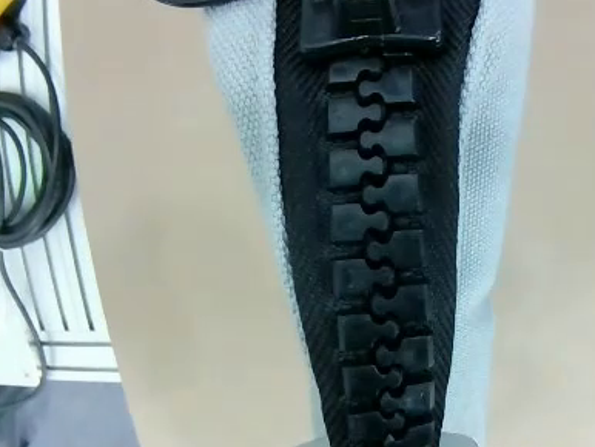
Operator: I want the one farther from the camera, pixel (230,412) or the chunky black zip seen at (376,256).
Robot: pixel (230,412)
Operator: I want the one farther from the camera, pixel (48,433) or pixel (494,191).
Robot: pixel (48,433)
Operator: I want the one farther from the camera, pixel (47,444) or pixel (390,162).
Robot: pixel (47,444)
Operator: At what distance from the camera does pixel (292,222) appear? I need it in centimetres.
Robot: 9
